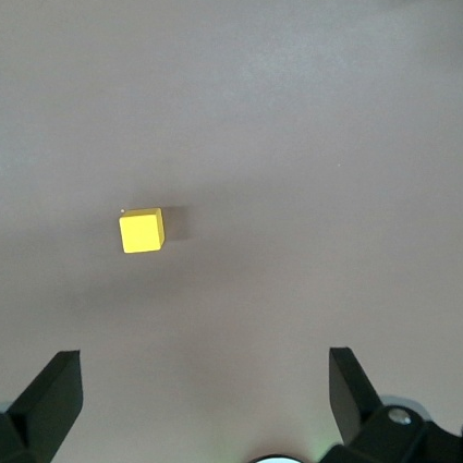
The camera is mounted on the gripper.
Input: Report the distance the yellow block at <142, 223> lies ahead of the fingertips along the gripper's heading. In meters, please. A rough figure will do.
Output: approximately 0.39 m
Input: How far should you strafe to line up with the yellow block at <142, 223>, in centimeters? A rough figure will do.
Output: left 11 cm
